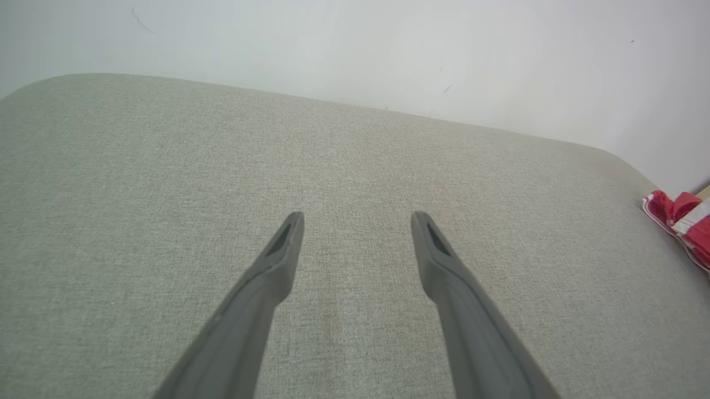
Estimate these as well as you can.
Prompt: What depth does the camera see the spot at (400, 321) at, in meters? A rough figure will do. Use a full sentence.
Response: Seen from the camera, the spot at (400, 321) lies at a depth of 0.18 meters.

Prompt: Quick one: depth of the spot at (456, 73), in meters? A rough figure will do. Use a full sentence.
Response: The z-distance from the camera to the spot at (456, 73) is 0.54 meters.

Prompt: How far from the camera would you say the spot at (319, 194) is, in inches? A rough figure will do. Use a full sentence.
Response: Relative to the camera, the spot at (319, 194) sits at a depth of 9 inches.

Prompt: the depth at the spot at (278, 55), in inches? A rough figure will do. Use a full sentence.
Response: The distance from the camera to the spot at (278, 55) is 19 inches.

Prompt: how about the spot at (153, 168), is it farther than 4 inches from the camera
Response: Yep

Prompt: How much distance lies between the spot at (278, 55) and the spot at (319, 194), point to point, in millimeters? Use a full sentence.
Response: Measured point to point, the spot at (278, 55) and the spot at (319, 194) are 361 millimeters apart.

